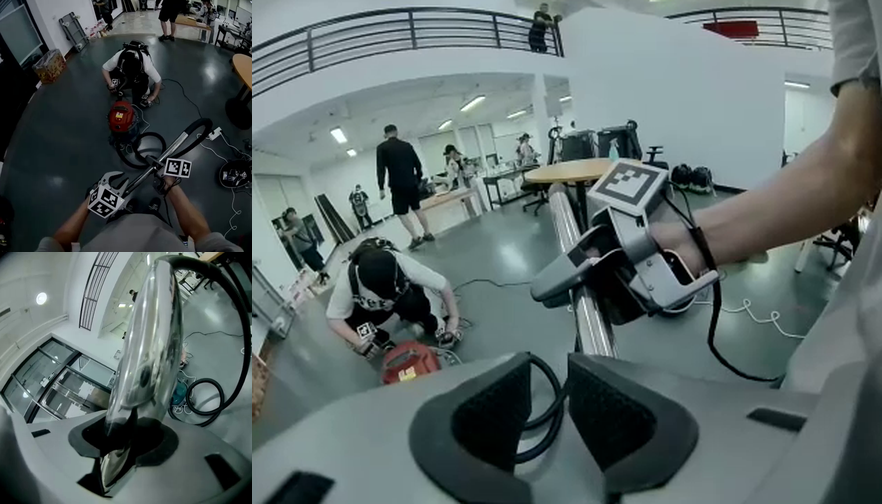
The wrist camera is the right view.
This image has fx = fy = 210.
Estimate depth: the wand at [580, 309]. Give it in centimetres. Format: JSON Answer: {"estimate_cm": 22.0}
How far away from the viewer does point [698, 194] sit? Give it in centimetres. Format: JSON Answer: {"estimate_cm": 316.8}
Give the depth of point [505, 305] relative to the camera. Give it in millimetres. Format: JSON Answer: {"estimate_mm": 1493}
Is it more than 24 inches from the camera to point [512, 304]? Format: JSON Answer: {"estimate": true}
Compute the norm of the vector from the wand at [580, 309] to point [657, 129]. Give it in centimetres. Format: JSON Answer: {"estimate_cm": 417.1}
